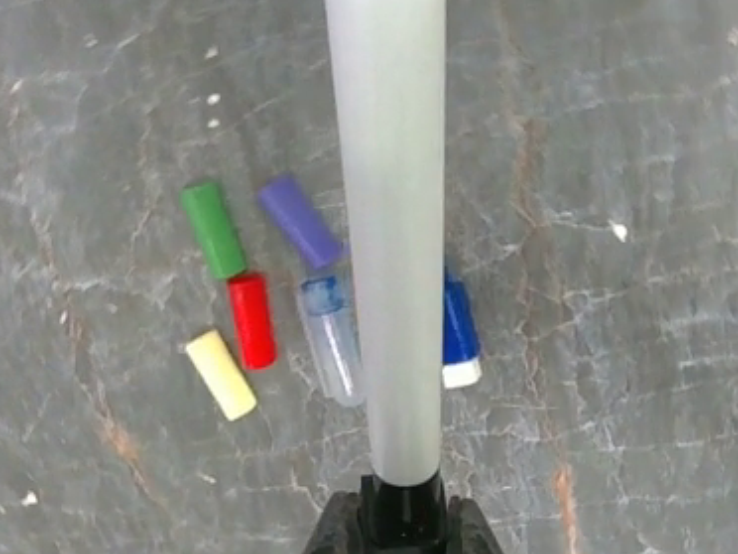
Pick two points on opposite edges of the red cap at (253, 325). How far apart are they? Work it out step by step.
Actual span ≈ 3.3 cm
Edges: (244, 272), (261, 368)
Apparent span = √((261 - 244)² + (368 - 272)²) = 97 px
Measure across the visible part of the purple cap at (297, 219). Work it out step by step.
Actual span ≈ 3.1 cm
Edges: (270, 183), (331, 264)
Apparent span = √((331 - 270)² + (264 - 183)²) = 101 px
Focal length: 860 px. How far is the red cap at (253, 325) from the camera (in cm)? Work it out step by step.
Depth = focal length × actual span / apparent span = 860 × 3.3 / 97 = 29.3 cm
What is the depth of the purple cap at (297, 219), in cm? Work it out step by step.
Depth = focal length × actual span / apparent span = 860 × 3.1 / 101 = 26.4 cm
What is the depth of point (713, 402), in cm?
26.4
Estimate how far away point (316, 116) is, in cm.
26.2
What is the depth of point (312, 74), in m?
0.257
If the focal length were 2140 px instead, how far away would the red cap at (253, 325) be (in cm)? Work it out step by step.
Depth = focal length × actual span / apparent span = 2140 × 3.3 / 97 = 72.8 cm
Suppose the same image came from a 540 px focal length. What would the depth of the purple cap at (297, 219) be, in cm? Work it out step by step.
Depth = focal length × actual span / apparent span = 540 × 3.1 / 101 = 16.6 cm
